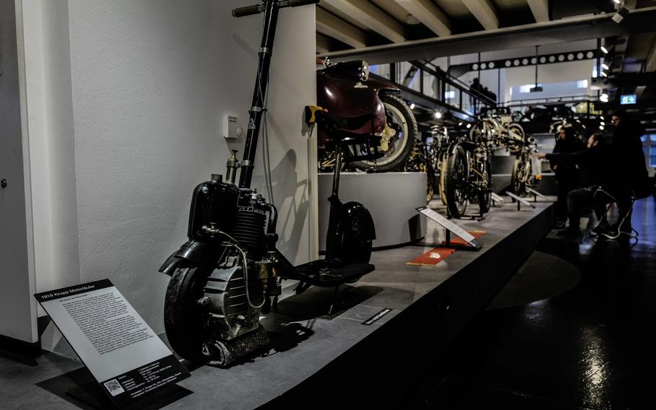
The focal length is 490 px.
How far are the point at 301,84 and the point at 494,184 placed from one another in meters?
8.68

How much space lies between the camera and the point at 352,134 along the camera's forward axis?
9.62 feet

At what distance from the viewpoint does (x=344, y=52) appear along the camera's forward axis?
627 cm

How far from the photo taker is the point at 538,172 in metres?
11.7

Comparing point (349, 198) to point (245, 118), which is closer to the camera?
point (245, 118)

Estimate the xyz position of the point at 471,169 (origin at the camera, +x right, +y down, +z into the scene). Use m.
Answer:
(1.83, -0.46, 6.23)

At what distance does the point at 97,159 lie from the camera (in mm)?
1813

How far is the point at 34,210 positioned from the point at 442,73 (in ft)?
44.9

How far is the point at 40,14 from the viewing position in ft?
5.82

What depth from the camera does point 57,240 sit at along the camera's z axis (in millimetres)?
1842

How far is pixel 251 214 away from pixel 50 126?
2.67ft

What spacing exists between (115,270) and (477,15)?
178 inches

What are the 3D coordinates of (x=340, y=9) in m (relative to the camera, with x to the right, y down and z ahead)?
(0.13, -1.98, 4.94)

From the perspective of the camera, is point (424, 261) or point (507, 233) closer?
point (424, 261)

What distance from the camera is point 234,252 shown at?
1.78 metres

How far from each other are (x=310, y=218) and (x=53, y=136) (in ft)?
5.64

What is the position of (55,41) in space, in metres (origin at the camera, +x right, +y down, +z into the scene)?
(-0.99, -0.59, 1.76)

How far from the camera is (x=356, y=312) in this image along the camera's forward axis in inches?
94.3

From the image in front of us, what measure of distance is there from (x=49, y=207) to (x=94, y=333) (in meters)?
0.64

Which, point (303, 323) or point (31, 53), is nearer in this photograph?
point (31, 53)

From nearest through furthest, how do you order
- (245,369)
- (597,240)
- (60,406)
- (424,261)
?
(60,406) < (245,369) < (424,261) < (597,240)

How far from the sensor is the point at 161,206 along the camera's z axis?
2.07 m

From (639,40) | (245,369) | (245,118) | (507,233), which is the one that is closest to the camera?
(245,369)
